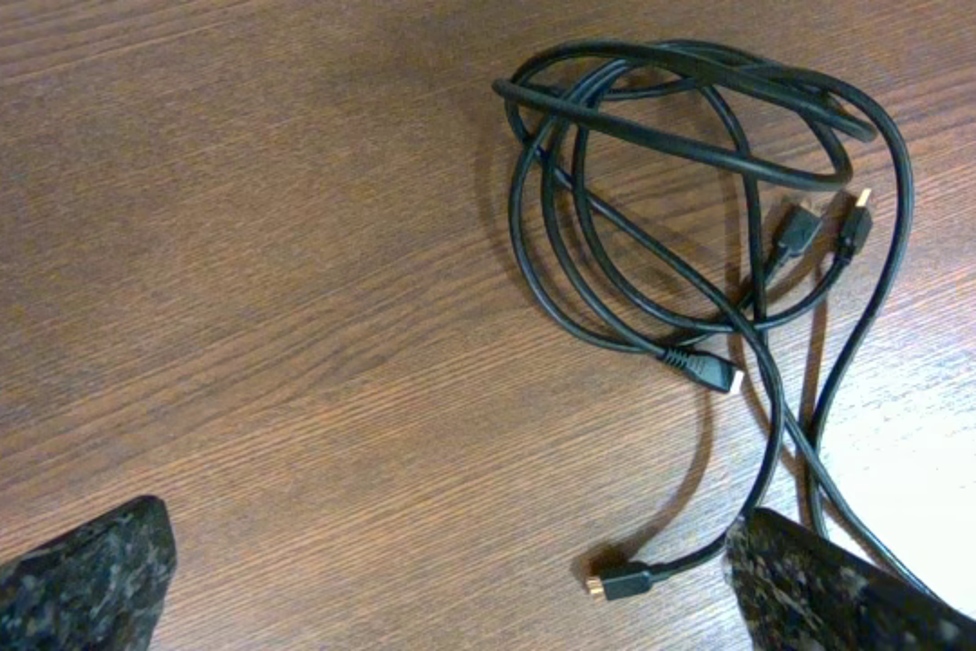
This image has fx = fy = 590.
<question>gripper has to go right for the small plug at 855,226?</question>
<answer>yes</answer>
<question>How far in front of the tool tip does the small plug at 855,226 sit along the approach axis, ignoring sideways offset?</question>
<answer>~0.198 meters</answer>
